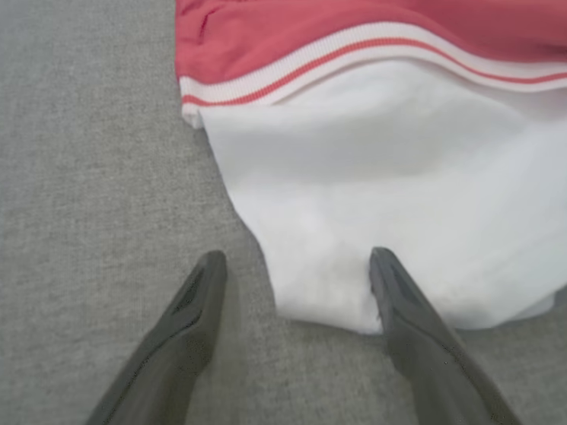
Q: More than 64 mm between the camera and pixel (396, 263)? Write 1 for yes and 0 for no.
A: 1
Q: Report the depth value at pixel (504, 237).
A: about 100 mm
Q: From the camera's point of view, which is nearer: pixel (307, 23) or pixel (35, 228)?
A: pixel (35, 228)
